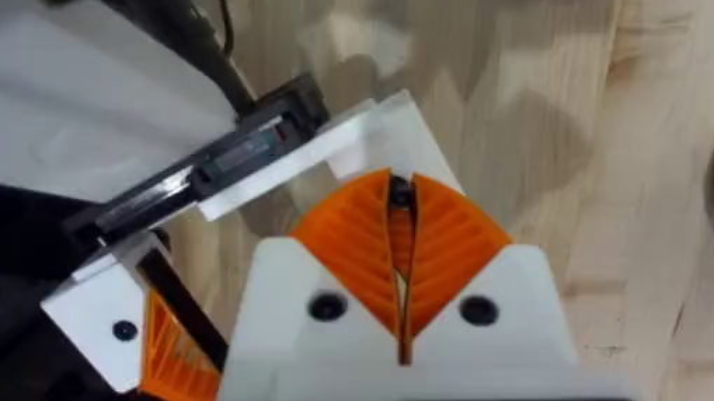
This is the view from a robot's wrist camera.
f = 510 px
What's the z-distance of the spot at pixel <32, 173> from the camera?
I'd estimate 14.7 centimeters.
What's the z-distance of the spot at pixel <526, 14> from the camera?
I'd estimate 32.6 centimeters.
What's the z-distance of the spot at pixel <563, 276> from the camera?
I'd estimate 38.9 centimeters.
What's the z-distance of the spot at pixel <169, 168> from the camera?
I'd estimate 17.9 centimeters.
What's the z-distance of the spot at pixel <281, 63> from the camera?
I'd estimate 36.3 centimeters.
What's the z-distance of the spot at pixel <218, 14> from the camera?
I'd estimate 35.3 centimeters.
